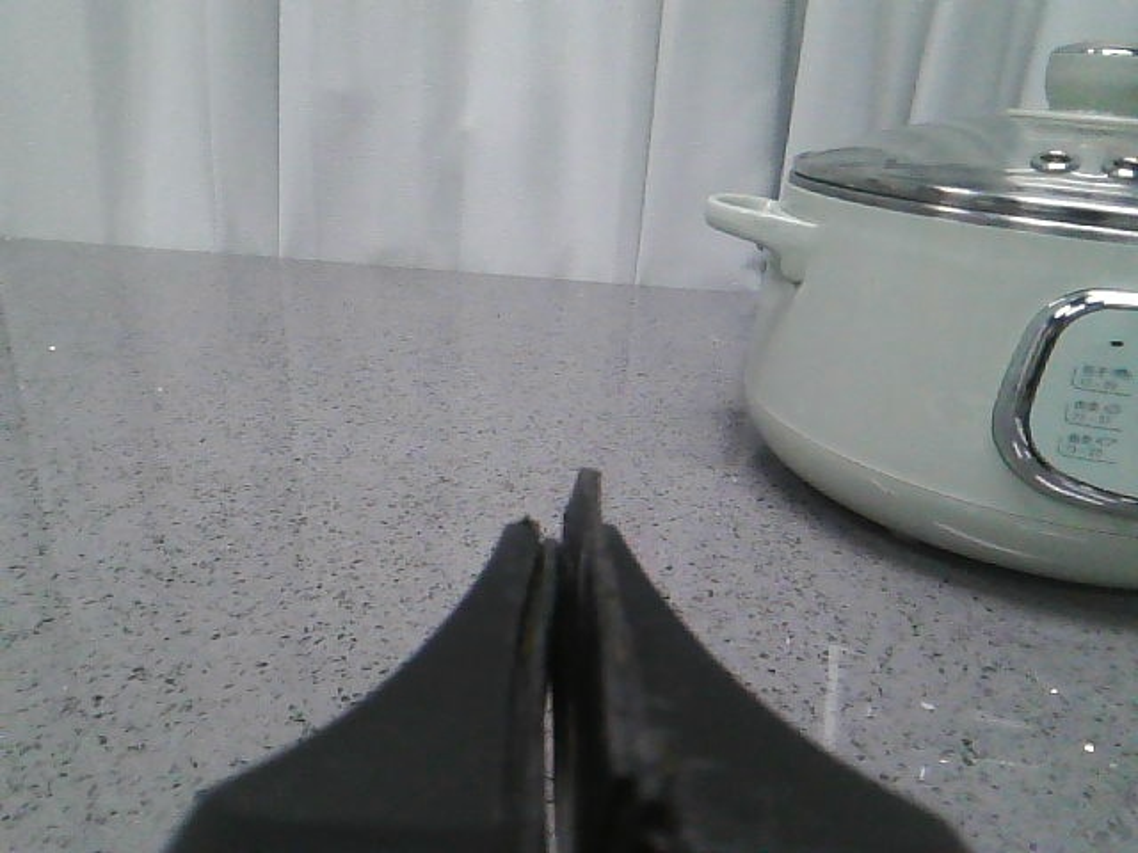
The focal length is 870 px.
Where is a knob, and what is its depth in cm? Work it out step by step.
Position in the image: (1089, 75)
Edges: (1091, 43), (1091, 111)
Size in the image = 111 - 43 = 68 px
True size ~ 2.7 cm
Depth = focal length * true size / size in the image = 870 * 2.7 / 68 = 34.5 cm
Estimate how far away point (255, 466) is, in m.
0.379
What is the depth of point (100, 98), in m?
0.719
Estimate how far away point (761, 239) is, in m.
0.356
